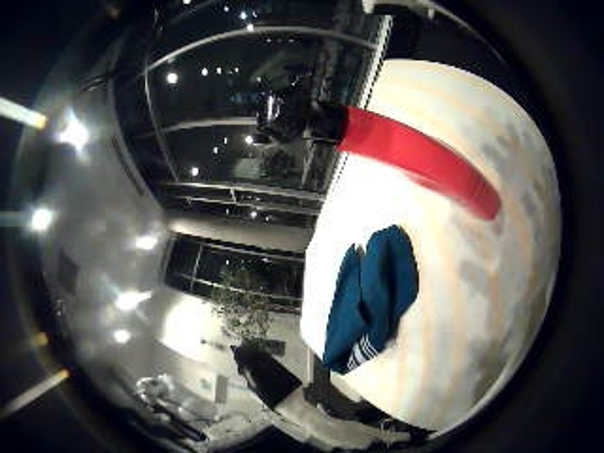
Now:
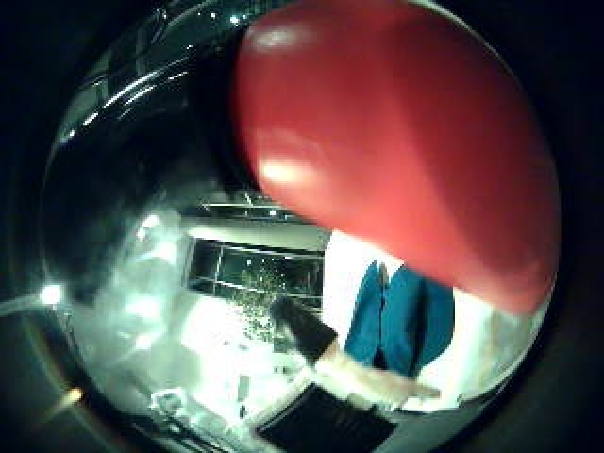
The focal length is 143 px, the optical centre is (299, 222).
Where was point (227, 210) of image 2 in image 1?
[209, 206]
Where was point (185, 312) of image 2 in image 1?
[162, 308]
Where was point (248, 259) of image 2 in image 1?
[227, 258]
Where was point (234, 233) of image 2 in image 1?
[216, 230]
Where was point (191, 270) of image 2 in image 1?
[169, 267]
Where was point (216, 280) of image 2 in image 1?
[194, 277]
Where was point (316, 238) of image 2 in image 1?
[297, 241]
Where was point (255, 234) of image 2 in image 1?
[237, 233]
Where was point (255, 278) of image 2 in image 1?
[235, 277]
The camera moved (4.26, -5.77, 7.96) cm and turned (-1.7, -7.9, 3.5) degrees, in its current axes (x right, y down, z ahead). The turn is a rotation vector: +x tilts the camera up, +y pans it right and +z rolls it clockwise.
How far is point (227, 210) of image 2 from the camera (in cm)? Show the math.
In image 1: (209, 206)
Lens distortion: too large to triangulate
Estimated depth ≈ 358.3 cm
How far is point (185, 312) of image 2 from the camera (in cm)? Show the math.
In image 1: (162, 308)
Lens distortion: too large to triangulate
Estimated depth ≈ 269.7 cm
